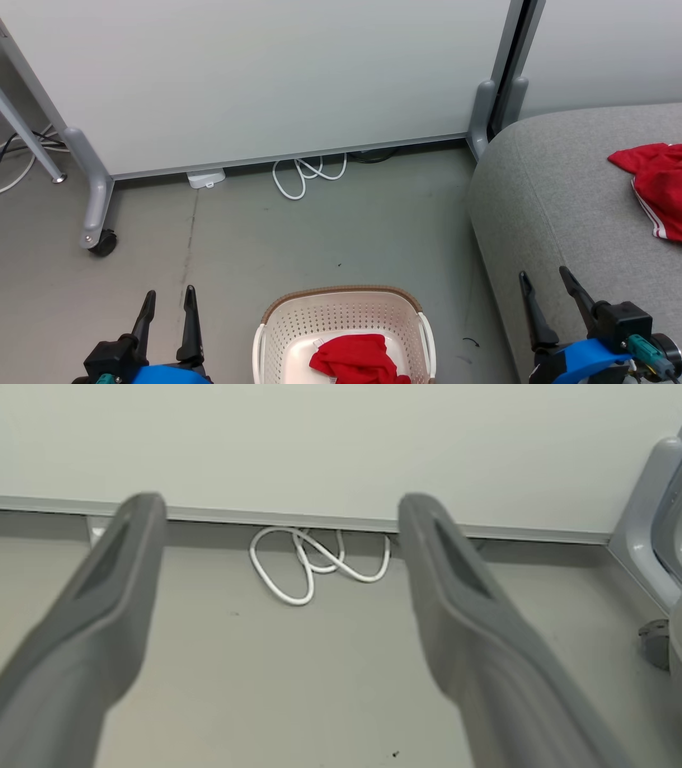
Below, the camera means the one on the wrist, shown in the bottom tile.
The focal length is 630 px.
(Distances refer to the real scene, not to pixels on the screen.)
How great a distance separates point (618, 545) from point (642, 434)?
17.9 cm

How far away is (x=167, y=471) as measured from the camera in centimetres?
76.4

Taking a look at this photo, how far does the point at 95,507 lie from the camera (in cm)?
78.2

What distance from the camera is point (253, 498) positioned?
0.810 meters

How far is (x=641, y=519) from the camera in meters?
0.916

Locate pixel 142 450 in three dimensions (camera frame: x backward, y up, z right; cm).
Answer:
(-73.9, 15.2, -24.3)

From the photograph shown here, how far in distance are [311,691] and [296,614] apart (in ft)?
0.387

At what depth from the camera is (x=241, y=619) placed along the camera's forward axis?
0.785 m

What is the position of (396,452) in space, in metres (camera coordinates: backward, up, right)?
(-0.791, 0.159, 0.073)

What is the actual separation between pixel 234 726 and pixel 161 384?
38.6 centimetres

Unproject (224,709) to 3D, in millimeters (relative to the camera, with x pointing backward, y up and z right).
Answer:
(-681, -139, -123)

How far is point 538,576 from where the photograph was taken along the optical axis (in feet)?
3.141

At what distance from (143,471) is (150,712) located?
29.2 centimetres

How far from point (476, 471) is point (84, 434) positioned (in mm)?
504

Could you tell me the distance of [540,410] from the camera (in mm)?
778

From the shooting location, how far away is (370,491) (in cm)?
82.7

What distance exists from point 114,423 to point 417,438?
374 millimetres

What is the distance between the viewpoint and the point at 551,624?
882 millimetres
